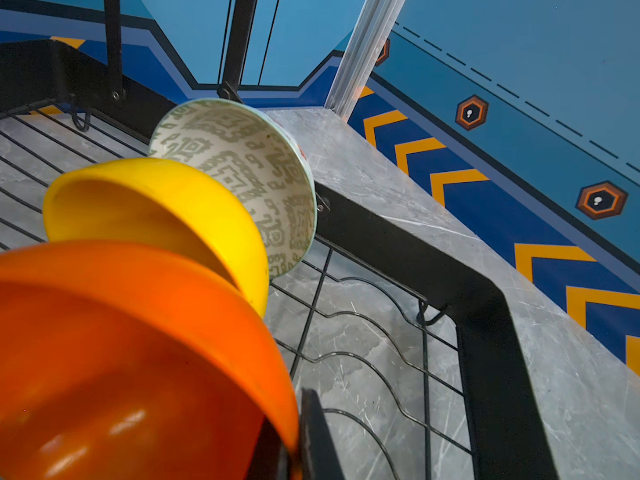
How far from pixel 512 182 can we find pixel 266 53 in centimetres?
41.0

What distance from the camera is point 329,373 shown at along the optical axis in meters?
0.21

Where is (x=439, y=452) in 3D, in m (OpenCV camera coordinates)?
(0.081, 0.137, 0.212)

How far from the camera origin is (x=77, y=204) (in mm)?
128

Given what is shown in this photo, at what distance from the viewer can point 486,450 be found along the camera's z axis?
0.19 meters

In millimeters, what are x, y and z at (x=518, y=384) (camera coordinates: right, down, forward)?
(121, 83, 192)

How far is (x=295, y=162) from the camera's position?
7.31 inches

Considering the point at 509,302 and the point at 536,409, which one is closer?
the point at 536,409

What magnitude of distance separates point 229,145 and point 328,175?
0.642 feet

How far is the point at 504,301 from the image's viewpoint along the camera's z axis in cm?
23.6

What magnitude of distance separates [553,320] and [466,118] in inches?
11.47

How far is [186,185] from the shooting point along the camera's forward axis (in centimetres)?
11.4

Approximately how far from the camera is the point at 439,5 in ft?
1.52

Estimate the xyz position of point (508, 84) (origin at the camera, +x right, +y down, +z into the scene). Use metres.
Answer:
(0.264, -0.205, 0.440)

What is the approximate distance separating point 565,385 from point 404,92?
1.461 feet

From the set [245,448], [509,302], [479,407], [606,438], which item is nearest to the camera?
[245,448]

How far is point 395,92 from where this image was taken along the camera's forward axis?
1.780 ft

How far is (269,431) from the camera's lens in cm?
7.4

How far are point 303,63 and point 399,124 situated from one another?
0.651 ft

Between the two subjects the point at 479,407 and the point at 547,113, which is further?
the point at 547,113

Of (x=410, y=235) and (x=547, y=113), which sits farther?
(x=547, y=113)

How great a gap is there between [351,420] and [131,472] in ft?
0.43

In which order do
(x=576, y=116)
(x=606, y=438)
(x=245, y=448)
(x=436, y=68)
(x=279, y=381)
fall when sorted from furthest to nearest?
(x=436, y=68), (x=576, y=116), (x=606, y=438), (x=245, y=448), (x=279, y=381)
